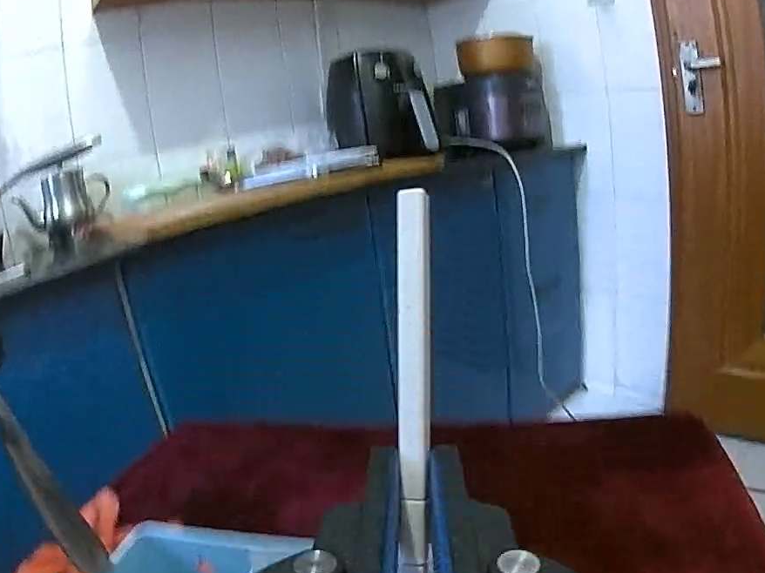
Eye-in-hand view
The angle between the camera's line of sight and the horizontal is 17 degrees.
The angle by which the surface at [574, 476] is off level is 0 degrees.
